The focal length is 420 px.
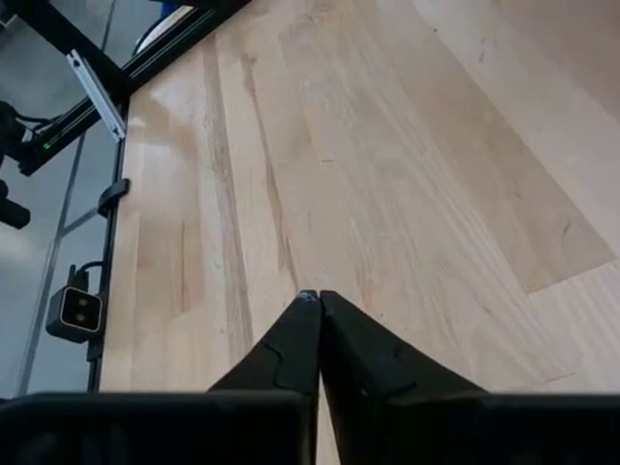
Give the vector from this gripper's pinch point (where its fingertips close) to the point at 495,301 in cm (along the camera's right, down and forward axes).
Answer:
(10.8, 2.2, 14.6)

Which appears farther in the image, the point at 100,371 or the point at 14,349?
the point at 14,349

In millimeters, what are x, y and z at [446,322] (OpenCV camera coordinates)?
(83, 56, 264)

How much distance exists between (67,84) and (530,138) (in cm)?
336.4

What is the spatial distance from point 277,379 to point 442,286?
9.20 inches

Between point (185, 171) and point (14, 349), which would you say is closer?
point (185, 171)

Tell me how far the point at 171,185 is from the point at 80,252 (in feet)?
6.65

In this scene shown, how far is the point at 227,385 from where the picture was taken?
5.9cm

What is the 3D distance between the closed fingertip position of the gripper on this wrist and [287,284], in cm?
23.1

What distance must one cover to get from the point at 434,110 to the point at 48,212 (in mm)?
2953

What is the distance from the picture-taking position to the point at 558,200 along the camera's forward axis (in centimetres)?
26.5

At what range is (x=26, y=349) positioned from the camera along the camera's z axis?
2.02 m

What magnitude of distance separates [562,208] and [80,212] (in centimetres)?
264.8

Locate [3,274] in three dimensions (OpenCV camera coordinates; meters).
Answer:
(-2.032, 0.279, 2.566)

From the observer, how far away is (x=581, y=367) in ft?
0.73

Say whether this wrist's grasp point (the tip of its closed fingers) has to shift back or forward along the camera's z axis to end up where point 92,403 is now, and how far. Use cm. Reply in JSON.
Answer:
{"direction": "back", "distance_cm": 7.7}

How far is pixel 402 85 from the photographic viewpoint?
1.237 ft

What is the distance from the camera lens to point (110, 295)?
0.46 meters

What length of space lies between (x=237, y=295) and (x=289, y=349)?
299 millimetres

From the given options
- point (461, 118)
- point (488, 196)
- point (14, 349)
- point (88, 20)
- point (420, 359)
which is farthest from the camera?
point (88, 20)

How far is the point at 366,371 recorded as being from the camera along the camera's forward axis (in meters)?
0.06

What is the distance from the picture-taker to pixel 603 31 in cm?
30.4

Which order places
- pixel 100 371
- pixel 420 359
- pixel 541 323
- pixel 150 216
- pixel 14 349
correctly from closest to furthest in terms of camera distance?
pixel 420 359
pixel 541 323
pixel 100 371
pixel 150 216
pixel 14 349

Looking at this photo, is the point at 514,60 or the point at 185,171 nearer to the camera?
the point at 514,60

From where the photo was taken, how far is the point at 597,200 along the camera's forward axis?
0.26m

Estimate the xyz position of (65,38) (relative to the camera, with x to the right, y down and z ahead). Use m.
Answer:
(-0.373, -0.297, 0.600)

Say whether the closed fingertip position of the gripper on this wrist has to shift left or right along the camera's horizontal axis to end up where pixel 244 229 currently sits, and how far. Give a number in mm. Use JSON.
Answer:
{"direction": "left", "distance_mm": 64}
